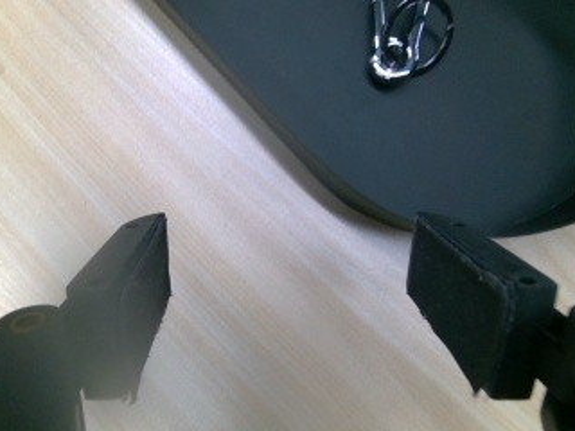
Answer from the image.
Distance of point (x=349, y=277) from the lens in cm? roughly 16.5 centimeters
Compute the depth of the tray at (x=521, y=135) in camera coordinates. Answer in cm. roughly 17.0 centimeters
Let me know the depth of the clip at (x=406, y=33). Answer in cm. roughly 17.1 centimeters
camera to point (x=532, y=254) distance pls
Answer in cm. roughly 16.7 centimeters
